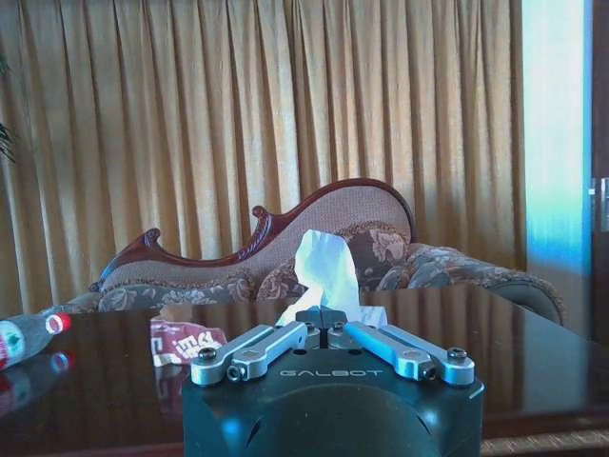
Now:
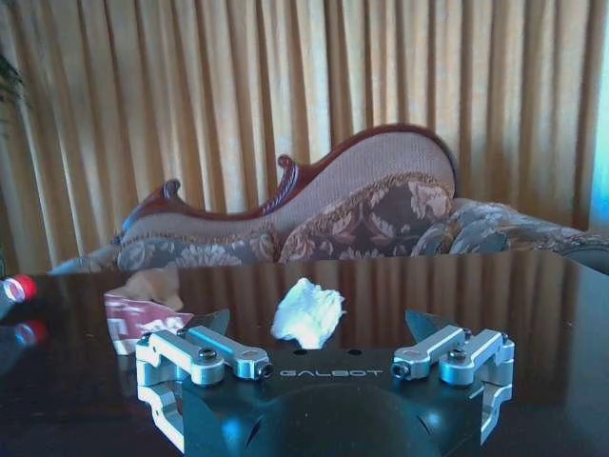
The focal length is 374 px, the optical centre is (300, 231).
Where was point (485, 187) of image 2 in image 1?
[439, 232]
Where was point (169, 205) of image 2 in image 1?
[149, 252]
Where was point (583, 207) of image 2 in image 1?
[522, 249]
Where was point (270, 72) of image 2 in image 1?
[244, 131]
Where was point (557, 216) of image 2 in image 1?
[501, 257]
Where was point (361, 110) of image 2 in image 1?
[326, 166]
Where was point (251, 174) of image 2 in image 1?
[226, 223]
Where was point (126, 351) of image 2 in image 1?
[161, 363]
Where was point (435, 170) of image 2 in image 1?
[393, 219]
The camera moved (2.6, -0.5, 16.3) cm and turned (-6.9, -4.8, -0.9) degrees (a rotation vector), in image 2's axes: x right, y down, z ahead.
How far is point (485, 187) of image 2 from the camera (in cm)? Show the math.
In image 1: (439, 232)
Lens distortion: small
Without the rotation = (439, 232) rotated by (6.9, 4.8, 0.9) degrees = (477, 188)
Parallax in x = 477 − 485 = -8 px, too small to triangulate
Depth by eye ≈ 228.7 cm
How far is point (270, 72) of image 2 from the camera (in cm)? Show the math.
In image 1: (244, 131)
Lens distortion: small
Without the rotation = (244, 131) rotated by (6.9, 4.8, 0.9) degrees = (276, 81)
Parallax in y = 81 − 72 = 9 px, too small to triangulate
Depth by eye ≈ 217.7 cm
